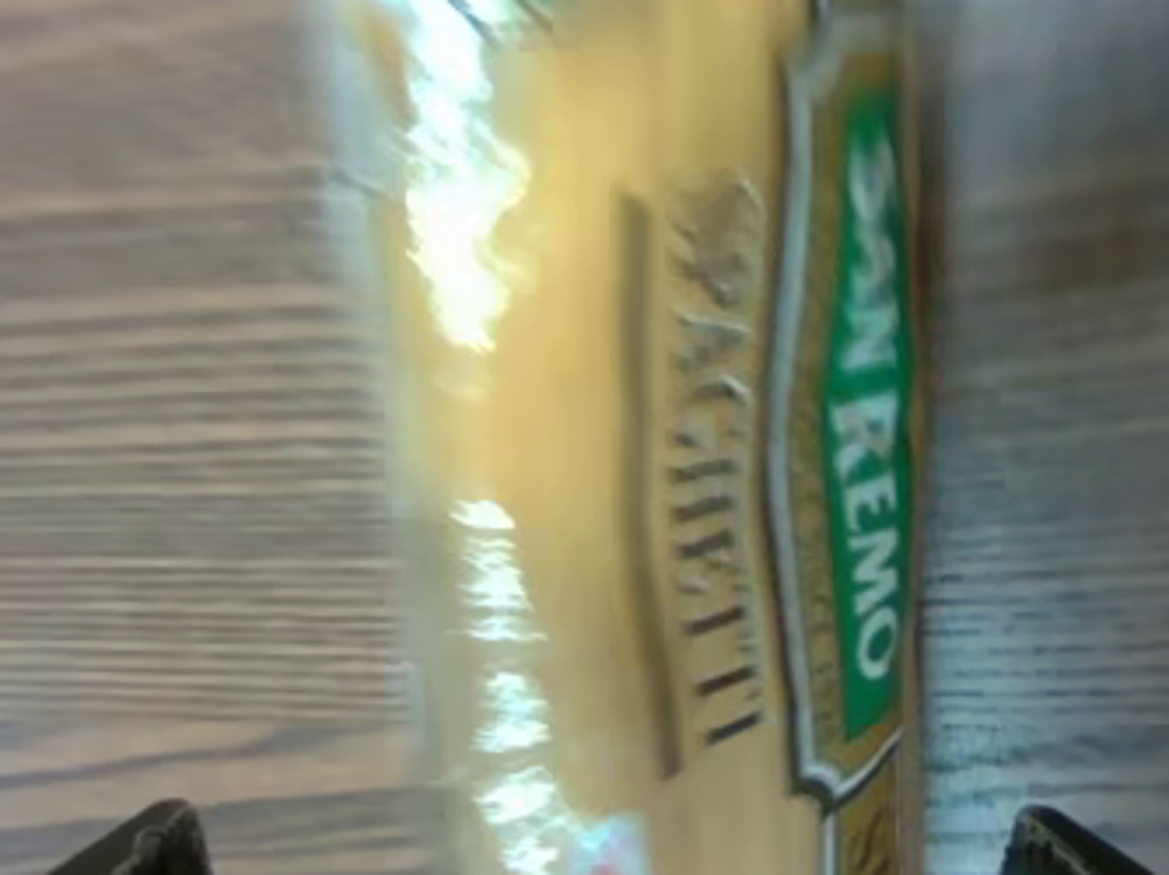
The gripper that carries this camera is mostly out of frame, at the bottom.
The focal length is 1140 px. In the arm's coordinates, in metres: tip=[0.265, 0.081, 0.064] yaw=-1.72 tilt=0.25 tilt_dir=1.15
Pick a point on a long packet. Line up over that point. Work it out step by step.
Long packet: at (614, 50)
Where the gripper would land: (596, 869)
Offset right in the image ≈ -0.003 m
Offset up in the image ≈ 0.064 m
Image right, in the arm's axes = (cos(yaw), sin(yaw)) = (cos(-1.72), sin(-1.72)) = (-0.149, -0.989)
Image up, in the arm's axes = (-sin(yaw), cos(yaw)) = (0.989, -0.149)
Move = offset right × image right + offset up × image up = -0.003 × (-0.149, -0.989) + 0.064 × (0.989, -0.149) = (0.064, -0.007) m
Goal = tip + move = (0.265, 0.081) + (0.064, -0.007) = (0.329, 0.074) m
Length of the move = √(0.064² + (-0.007)²) = 0.064 m
Lined up already (within 0.02 m)? 0.064 ≥ 0.02, so no
